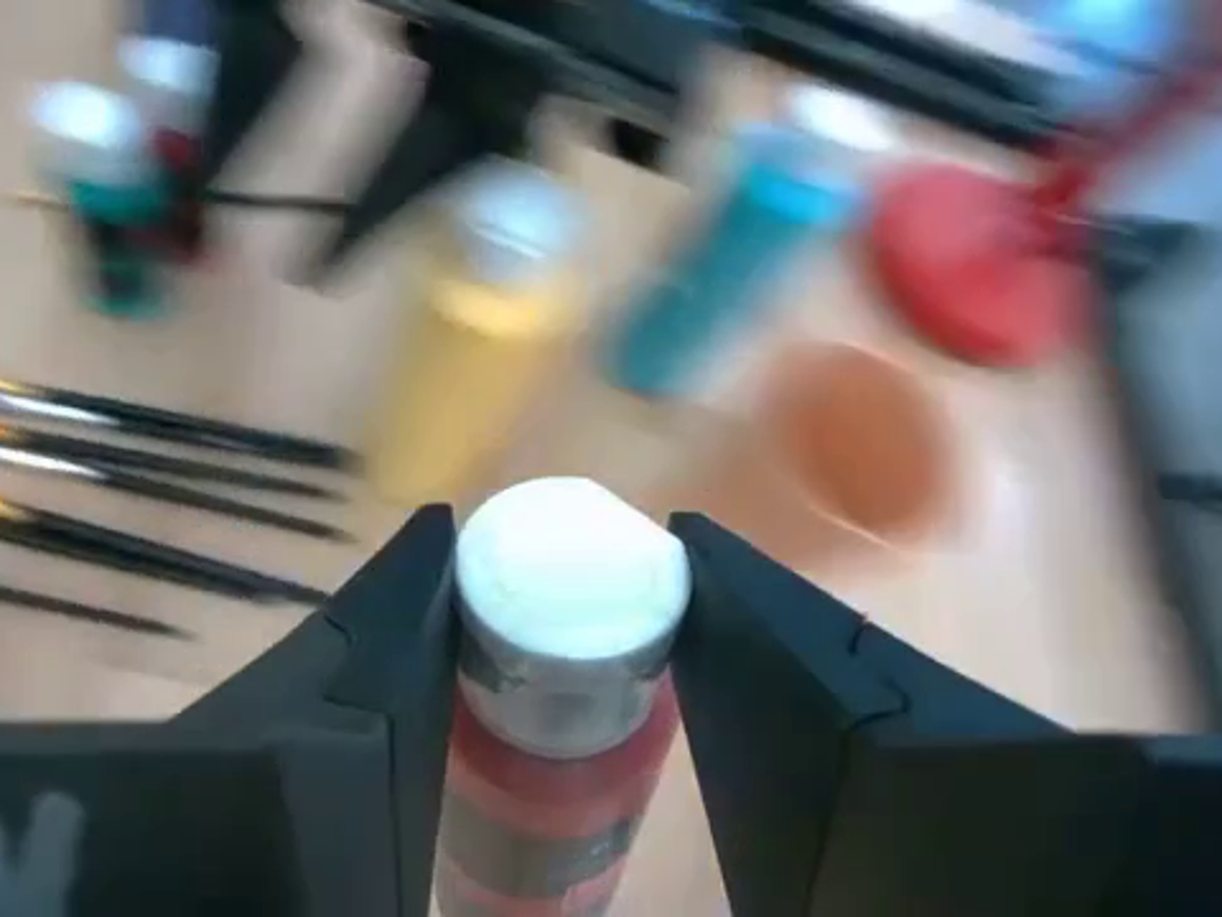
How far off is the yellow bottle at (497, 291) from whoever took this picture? 0.243 meters
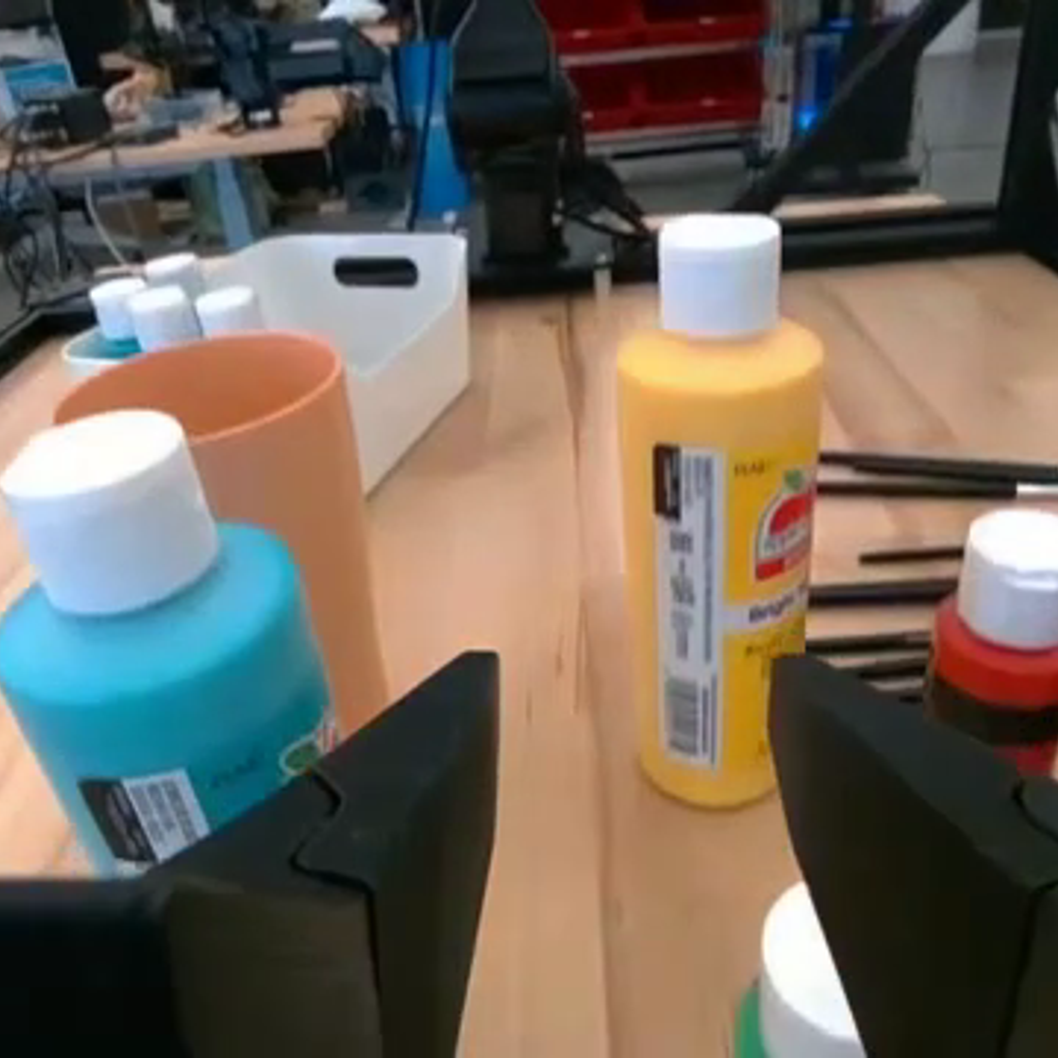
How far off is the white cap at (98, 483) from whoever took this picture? 0.133 meters
